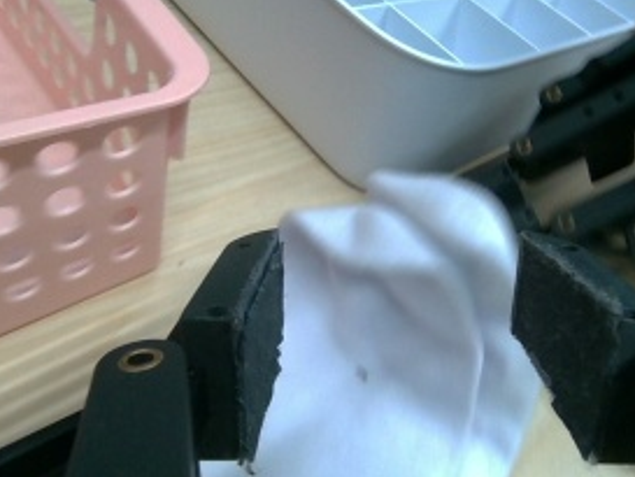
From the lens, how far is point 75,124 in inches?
4.43

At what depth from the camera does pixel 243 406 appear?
0.241 feet

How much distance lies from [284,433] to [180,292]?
0.209 ft

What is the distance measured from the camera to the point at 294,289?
6.97 inches

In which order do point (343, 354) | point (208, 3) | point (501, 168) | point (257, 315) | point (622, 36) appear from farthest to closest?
point (208, 3), point (622, 36), point (501, 168), point (343, 354), point (257, 315)

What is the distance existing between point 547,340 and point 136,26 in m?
0.133

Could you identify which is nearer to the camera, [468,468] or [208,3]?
[468,468]

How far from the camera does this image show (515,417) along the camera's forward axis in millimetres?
163

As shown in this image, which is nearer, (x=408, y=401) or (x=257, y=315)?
(x=257, y=315)

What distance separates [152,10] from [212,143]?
9.4 cm

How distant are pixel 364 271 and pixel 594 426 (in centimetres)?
9.7

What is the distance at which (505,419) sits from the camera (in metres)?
0.163

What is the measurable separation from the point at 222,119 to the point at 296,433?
15.4 centimetres

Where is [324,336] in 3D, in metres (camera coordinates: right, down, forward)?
(0.003, 0.033, 0.174)

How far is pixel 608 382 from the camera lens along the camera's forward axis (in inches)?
2.69

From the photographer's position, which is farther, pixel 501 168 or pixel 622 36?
pixel 622 36

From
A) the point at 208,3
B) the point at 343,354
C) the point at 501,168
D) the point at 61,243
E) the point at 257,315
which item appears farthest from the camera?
the point at 208,3

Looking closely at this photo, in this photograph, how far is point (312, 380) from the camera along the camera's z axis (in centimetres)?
16.8

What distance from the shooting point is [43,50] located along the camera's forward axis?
21.2cm

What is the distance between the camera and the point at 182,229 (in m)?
0.203

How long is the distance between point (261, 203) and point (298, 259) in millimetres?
53

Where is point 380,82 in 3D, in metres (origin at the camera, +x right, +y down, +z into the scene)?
(0.024, -0.059, 0.190)

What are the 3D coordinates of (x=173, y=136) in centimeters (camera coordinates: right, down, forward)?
(-3.9, -2.8, 14.0)
